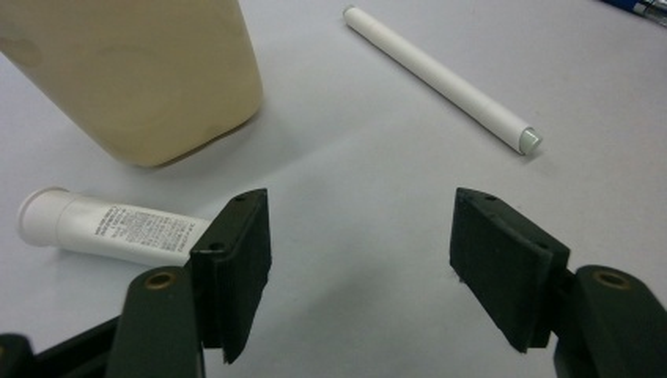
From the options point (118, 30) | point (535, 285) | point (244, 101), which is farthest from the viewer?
point (244, 101)

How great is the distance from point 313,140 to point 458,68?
99mm

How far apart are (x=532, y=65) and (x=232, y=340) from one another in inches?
8.43

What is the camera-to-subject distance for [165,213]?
0.455 feet

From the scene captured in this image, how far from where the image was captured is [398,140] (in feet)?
0.575

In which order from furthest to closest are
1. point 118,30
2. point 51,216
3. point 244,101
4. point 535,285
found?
point 244,101, point 51,216, point 118,30, point 535,285

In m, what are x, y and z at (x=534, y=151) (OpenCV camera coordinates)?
(0.098, -0.018, 0.165)

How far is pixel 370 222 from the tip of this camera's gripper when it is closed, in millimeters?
40

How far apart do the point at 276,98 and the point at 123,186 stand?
3.70 inches

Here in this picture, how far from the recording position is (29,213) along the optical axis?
0.139 metres

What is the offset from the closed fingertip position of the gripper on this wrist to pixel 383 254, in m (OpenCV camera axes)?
(0.011, 0.020, 0.030)

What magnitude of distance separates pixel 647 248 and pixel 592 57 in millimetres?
121

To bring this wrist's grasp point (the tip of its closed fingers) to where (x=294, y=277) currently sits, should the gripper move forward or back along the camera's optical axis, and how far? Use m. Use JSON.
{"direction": "forward", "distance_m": 0.027}

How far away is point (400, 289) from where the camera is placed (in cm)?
13.5

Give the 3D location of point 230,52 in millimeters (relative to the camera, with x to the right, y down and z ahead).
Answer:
(-45, -59, 148)

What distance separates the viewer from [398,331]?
0.415 feet

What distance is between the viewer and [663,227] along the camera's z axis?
13.9 cm

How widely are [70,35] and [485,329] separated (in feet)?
0.573

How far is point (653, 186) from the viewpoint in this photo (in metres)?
0.150

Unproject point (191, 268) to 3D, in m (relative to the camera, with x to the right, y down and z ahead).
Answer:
(-0.028, 0.016, 0.068)

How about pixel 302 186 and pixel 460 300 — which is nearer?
pixel 460 300

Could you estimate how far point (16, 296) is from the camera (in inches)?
5.75

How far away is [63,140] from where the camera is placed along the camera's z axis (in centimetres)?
19.5

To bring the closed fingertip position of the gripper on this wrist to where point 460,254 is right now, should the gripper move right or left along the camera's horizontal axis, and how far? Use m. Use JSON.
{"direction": "right", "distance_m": 0.026}

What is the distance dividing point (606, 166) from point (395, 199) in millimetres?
99

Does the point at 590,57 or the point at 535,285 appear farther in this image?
the point at 590,57
